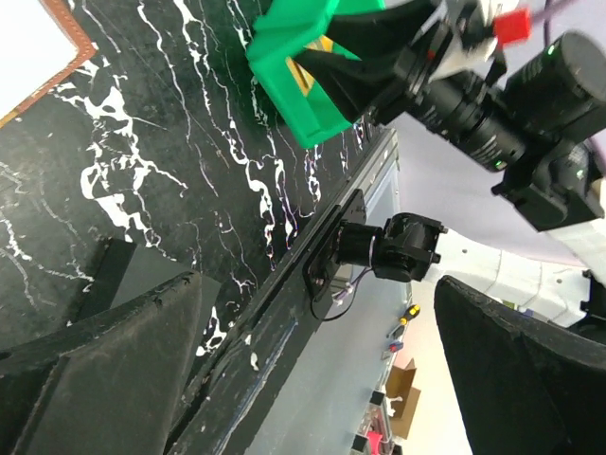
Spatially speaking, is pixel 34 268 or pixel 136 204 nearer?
pixel 34 268

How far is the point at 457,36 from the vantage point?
0.844ft

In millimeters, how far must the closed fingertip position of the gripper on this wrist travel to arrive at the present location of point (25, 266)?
188

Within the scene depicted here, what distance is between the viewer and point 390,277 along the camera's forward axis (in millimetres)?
549

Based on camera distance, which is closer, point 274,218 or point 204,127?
point 204,127

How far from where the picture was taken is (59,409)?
7.2 cm

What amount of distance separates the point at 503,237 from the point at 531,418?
0.85m

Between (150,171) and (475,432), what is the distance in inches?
10.85

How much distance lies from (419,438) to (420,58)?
8.163 ft

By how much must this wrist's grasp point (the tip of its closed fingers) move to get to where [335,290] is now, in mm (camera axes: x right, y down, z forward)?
(47, 80, 492)

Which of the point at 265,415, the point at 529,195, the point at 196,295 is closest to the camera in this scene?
the point at 196,295

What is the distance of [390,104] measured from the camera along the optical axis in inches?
13.04

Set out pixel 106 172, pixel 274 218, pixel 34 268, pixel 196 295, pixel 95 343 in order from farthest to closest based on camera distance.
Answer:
pixel 274 218
pixel 106 172
pixel 34 268
pixel 196 295
pixel 95 343

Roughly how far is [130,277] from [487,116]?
0.30 m

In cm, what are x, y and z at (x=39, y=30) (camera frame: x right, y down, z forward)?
(-13.6, -10.2, 21.7)

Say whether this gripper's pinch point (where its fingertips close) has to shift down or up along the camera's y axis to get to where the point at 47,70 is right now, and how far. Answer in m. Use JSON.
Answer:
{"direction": "up", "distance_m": 0.103}

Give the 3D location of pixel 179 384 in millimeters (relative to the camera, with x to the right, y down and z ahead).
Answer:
(-39, 49, 130)

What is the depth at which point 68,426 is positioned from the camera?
0.07 metres

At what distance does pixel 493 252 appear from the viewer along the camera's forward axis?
1.709ft

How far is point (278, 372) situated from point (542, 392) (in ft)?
1.56

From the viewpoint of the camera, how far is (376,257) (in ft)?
1.81

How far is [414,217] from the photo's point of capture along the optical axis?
553mm

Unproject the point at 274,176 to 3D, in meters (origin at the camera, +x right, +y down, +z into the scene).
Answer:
(-0.031, -0.056, 0.455)

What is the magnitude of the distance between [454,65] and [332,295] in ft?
1.37

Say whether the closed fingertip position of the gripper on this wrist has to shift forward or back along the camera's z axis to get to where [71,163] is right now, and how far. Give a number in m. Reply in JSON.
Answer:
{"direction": "forward", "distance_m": 0.107}

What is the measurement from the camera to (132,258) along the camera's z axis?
27.5 centimetres

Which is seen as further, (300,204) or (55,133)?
(300,204)
